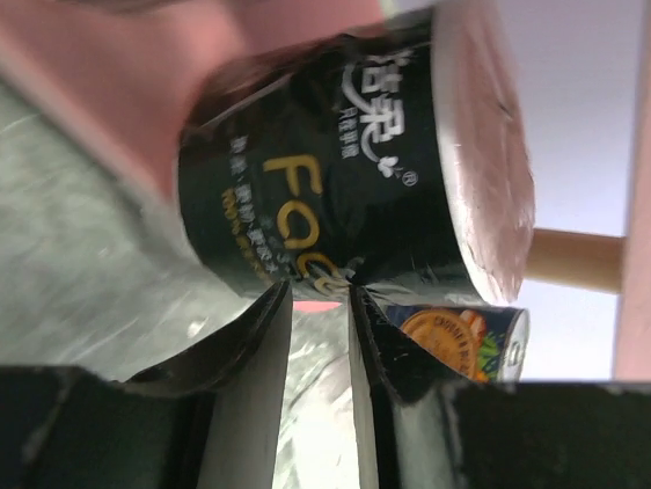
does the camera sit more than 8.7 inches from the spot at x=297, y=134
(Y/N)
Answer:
N.
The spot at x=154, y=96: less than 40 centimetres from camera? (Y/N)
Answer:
Y.
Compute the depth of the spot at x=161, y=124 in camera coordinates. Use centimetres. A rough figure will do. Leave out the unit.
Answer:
17
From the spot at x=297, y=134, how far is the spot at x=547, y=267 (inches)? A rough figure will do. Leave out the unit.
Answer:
7
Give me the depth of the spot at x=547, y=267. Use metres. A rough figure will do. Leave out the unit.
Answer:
0.24
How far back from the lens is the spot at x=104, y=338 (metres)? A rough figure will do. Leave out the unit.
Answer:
0.19
